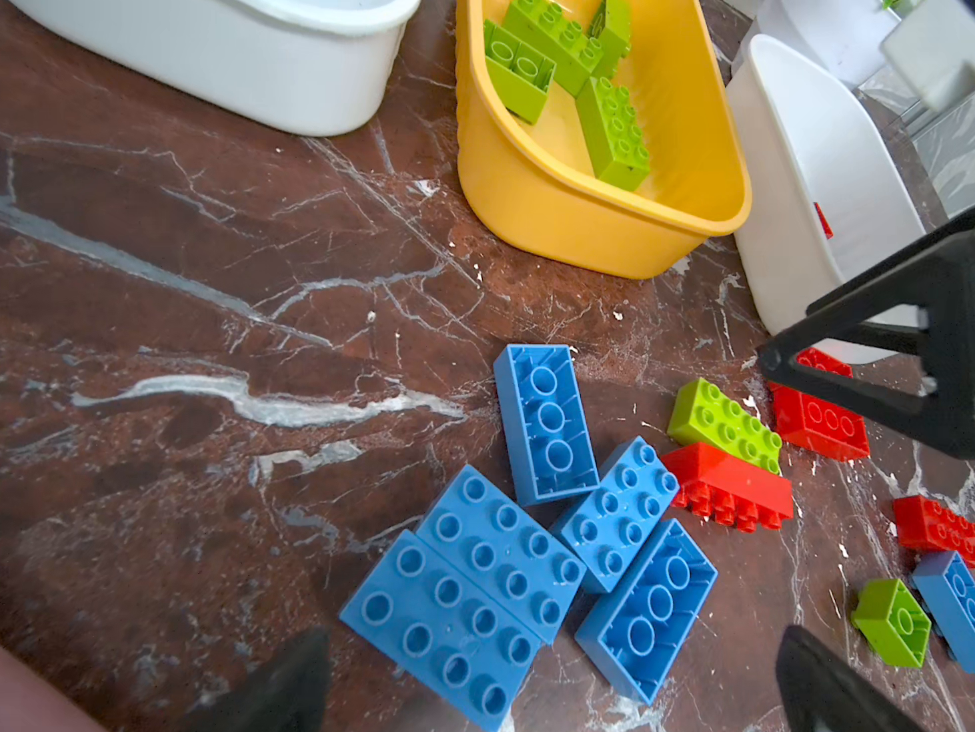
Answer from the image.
The direct distance between the red lego at (x=729, y=490) and the blue brick at (x=631, y=635) works out to 3 inches.
The yellow tub at (x=538, y=195) appears at a camera distance of 8 inches.
Judging from the image, the blue brick at (x=631, y=635) is about 3 inches long.
The nearer to the camera, of the red lego at (x=729, y=490) and the blue brick at (x=631, y=635), is the blue brick.
